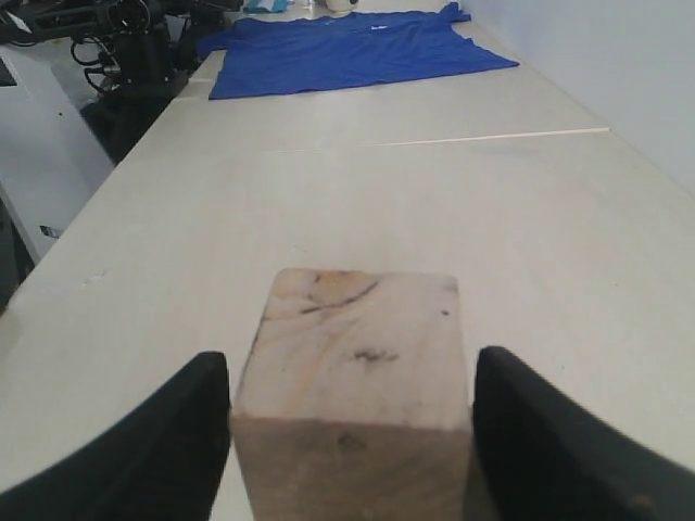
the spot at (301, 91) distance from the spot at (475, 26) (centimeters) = 61.3
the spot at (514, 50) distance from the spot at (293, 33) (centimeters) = 63.7
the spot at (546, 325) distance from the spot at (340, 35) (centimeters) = 116.6
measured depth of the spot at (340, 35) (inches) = 55.5
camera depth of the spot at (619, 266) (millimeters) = 488
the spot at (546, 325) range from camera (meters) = 0.430
